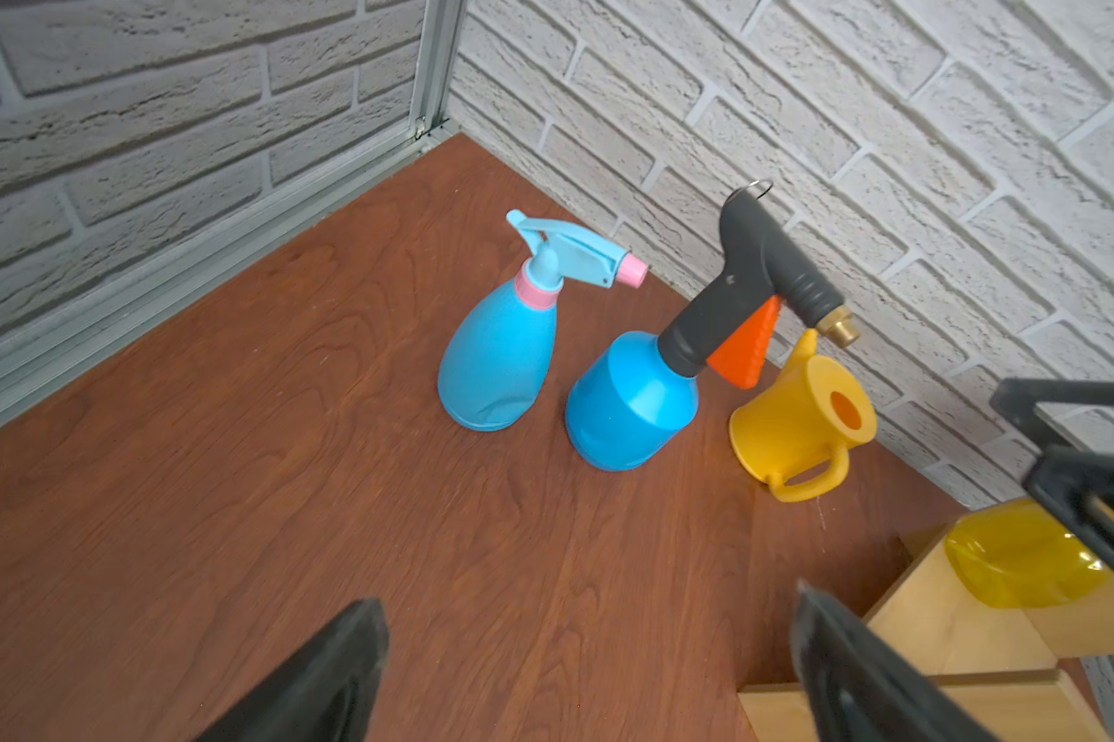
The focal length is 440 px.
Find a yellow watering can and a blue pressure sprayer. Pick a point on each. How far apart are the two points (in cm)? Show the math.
Yellow watering can: pixel (809, 418), depth ≈ 43.6 cm
Blue pressure sprayer: pixel (497, 358), depth ≈ 31.4 cm
Gap in the image plane ≈ 28.9 cm
Depth gap = 43.6 - 31.4 = 12.2 cm
Straight-line distance = √(gap in the image plane² + depth gap²) = √(28.9² + 12.2²) = 31.4 cm
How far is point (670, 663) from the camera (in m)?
0.352
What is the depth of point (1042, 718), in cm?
21.0
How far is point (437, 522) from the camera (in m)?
0.326
